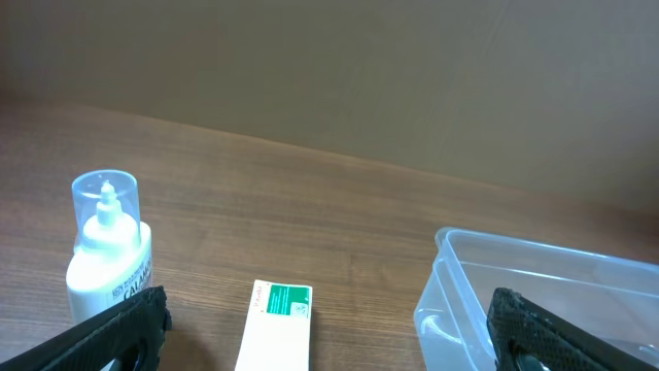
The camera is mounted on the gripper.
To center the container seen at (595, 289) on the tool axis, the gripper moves 26 centimeters to the right and 16 centimeters down.
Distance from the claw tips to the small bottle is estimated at 15 centimeters.
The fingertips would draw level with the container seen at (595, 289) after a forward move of 18 centimeters.
